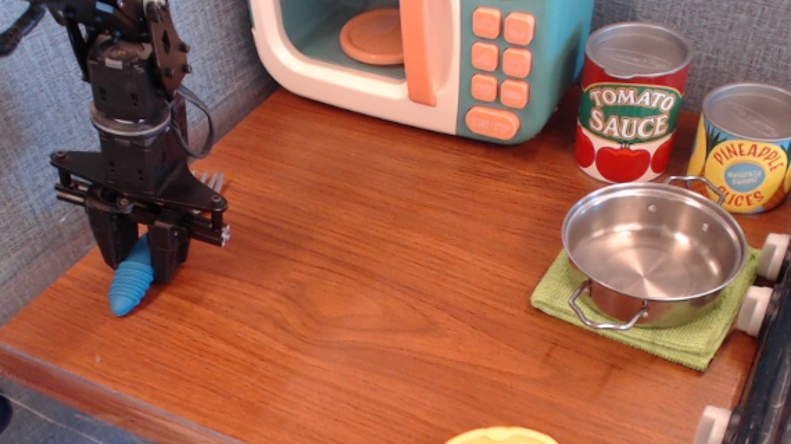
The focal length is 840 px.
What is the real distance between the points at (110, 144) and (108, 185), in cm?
2.8
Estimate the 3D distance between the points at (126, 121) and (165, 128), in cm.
2.6
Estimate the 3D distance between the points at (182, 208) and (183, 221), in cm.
0.8
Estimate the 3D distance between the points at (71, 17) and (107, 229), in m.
0.125
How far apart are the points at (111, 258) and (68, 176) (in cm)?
5.2
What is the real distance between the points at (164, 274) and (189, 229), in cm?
3.6
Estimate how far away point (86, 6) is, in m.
0.346
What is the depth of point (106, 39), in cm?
42.0
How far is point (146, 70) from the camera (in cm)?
41.5
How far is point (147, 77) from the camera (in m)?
0.419
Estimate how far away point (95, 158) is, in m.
0.478
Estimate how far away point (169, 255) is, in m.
0.486
